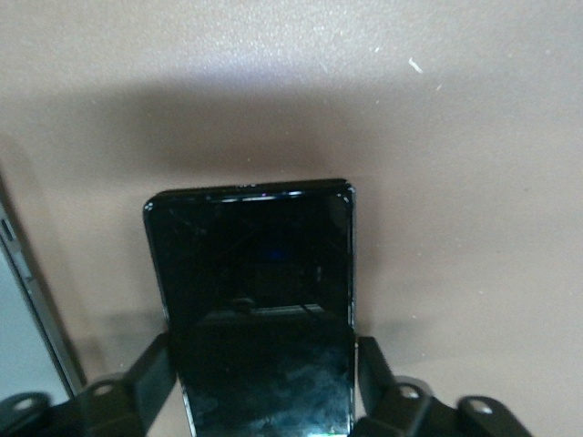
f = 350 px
**Question:** Taking depth into account, what's the distance between the spot at pixel <250, 136> and the phone seen at <254, 281>? Tell me briefly.
**Answer:** I get 2.0in.

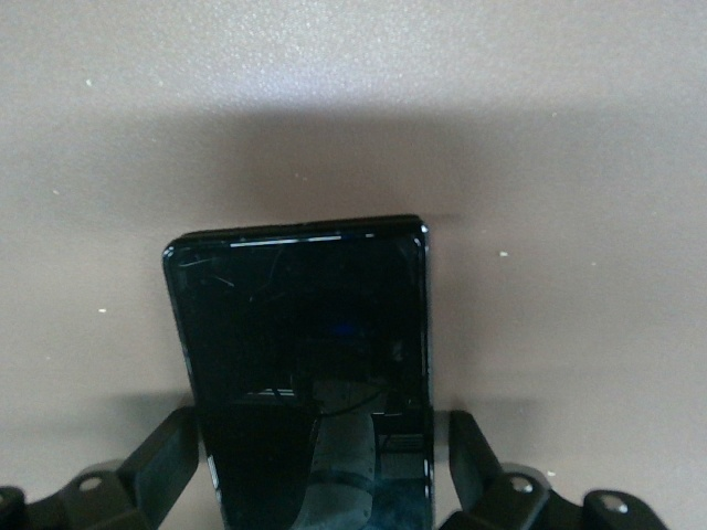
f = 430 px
**Question:** Taking depth into account, what's the distance between the phone seen at <304, 366> and the spot at pixel <531, 411>? Tell me briefly.
**Answer:** I get 3.1in.

